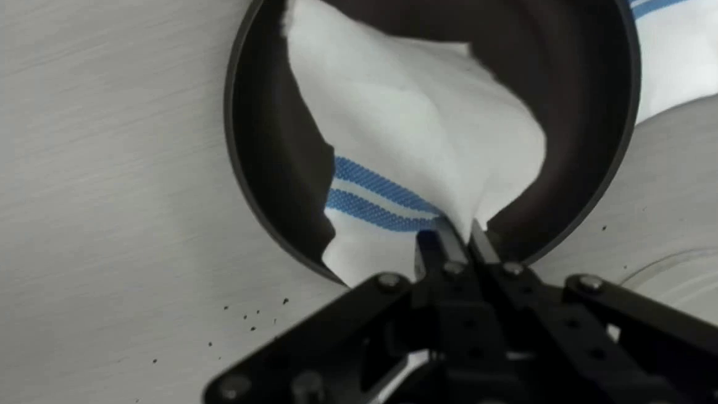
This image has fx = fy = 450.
- What's nearer the camera in this picture, pixel column 44, row 159 or the cloth at column 396, row 112?
- The cloth at column 396, row 112.
- What's the depth to the pan at column 562, row 80 in cm?
- 35.0 cm.
- Which of these two is further from the camera: pixel column 114, row 287, pixel column 682, row 324?
- Pixel column 114, row 287.
- which is deeper pixel column 315, row 379 or pixel column 79, row 227
- Pixel column 79, row 227.
- camera to pixel column 712, row 283 distance pls
In cm, please.
- 40.2 cm.
- Looking at this photo, what's the depth of pixel column 513, row 36 in cm?
- 34.9 cm.
